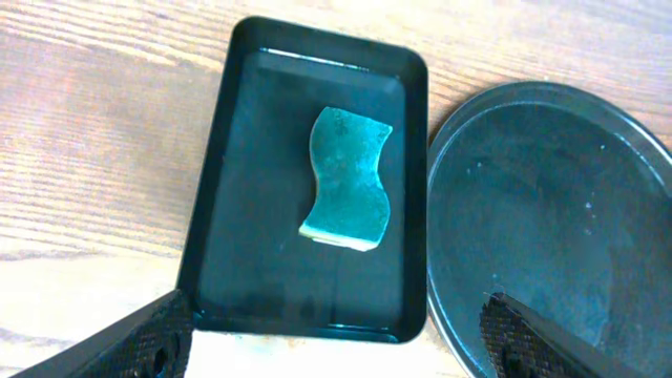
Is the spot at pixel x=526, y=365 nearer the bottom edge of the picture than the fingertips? yes
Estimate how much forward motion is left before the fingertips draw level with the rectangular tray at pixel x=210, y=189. 18.2 cm
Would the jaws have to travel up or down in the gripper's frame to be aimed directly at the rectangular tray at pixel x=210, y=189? down
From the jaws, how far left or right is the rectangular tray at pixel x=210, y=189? 10.5 cm left
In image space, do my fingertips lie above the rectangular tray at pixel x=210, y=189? no
